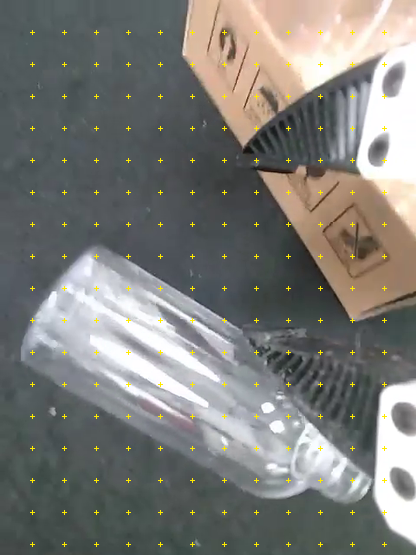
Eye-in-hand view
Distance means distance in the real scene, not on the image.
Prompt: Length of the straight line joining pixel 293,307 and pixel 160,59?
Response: 4.8 inches

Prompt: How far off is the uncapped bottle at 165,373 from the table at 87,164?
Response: 3.4 inches

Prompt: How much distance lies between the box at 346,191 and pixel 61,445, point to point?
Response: 4.9 inches

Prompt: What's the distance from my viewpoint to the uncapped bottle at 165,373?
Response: 5.5 inches

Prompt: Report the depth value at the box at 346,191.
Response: 5.2 inches

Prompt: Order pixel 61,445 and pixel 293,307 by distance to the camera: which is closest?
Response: pixel 61,445

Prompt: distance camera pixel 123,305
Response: 5.6 inches

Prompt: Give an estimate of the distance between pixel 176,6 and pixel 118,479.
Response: 7.9 inches

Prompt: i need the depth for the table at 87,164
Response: 6.1 inches

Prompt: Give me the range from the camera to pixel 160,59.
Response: 6.9 inches

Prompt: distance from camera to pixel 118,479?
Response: 5.0 inches

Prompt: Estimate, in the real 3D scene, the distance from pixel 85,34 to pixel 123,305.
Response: 4.7 inches

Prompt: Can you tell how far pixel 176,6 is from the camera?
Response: 7.3 inches

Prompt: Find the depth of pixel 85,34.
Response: 6.7 inches

